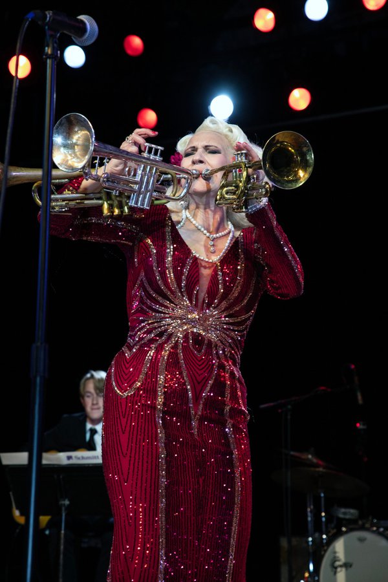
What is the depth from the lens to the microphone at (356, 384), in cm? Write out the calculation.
Edge pixels: (352, 363), (361, 406)
Actual size across the view: about 35.2 cm
Size in pixels = sqrt((361 - 352)^2 + (406 - 363)^2) = 44 px
Focal length: about 720 px
Depth = focal length * actual size / size in pixels = 720 * 35.2 / 44 = 576.0 cm
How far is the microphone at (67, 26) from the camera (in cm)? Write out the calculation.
Edge pixels: (31, 11), (93, 42)
Actual size across the view: about 20.4 cm
Size in pixels = sqrt((93 - 31)^2 + (42 - 11)^2) = 69 px
Depth = focal length * actual size / size in pixels = 720 * 20.4 / 69 = 212.9 cm
